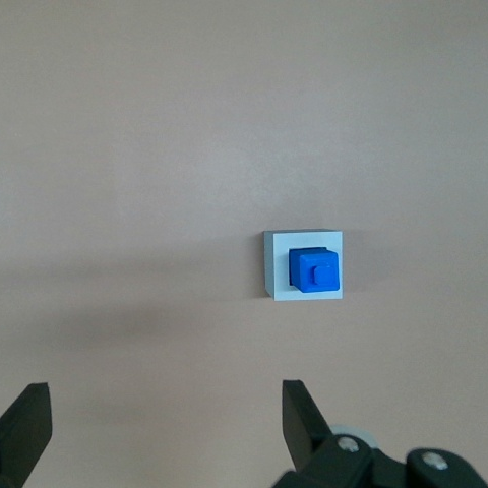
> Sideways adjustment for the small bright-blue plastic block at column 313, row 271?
14.7 cm right
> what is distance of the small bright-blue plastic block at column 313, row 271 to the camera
45.7 cm
